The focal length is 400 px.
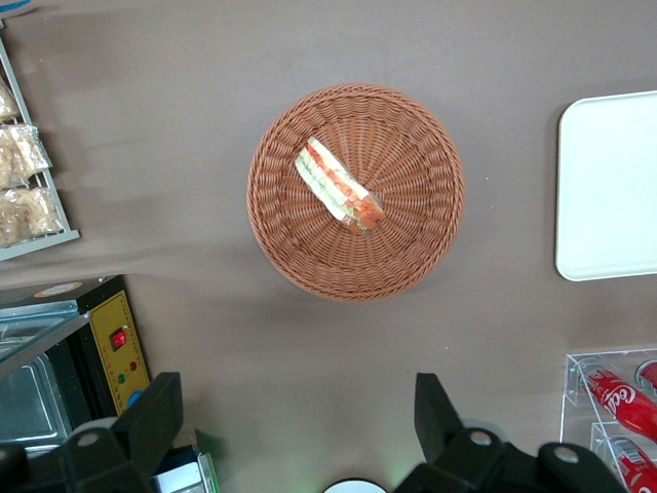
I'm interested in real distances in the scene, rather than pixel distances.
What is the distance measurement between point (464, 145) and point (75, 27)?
1.864ft

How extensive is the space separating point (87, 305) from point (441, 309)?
51.6cm

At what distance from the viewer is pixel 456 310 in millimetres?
633

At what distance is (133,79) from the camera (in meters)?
0.562

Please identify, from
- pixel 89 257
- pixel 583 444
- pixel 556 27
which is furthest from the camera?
pixel 583 444

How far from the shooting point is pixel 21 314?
1.739 feet

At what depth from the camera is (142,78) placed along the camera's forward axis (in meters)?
0.561

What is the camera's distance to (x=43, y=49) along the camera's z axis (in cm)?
55.5

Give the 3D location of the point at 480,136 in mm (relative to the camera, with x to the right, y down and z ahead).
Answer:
(215, -166, 570)

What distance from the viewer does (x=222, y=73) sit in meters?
0.557

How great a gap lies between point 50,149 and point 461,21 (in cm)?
61.5

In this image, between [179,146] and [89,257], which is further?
[89,257]

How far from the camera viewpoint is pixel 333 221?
58.9 cm

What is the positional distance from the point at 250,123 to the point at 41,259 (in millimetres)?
399

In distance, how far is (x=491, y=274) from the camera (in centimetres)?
61.8

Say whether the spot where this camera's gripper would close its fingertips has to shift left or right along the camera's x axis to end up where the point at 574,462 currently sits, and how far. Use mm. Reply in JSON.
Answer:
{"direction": "right", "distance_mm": 69}

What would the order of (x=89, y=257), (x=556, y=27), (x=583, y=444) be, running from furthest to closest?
1. (x=583, y=444)
2. (x=89, y=257)
3. (x=556, y=27)

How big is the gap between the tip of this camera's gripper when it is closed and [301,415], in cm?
57.0

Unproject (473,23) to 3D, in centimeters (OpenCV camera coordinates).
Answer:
(19.3, -31.0, 53.6)

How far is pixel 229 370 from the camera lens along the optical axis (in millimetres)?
666

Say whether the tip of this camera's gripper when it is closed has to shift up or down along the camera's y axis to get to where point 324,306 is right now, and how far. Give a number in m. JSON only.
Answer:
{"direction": "down", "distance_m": 0.035}

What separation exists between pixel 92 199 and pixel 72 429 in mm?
332

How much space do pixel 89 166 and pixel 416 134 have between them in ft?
1.577

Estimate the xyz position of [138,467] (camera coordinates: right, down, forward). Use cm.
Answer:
(-5.5, 6.2, 11.3)

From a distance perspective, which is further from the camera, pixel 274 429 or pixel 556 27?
pixel 274 429

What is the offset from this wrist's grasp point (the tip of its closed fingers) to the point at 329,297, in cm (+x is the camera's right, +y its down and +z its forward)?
(0.9, 1.3, 41.0)

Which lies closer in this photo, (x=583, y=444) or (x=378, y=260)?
(x=378, y=260)
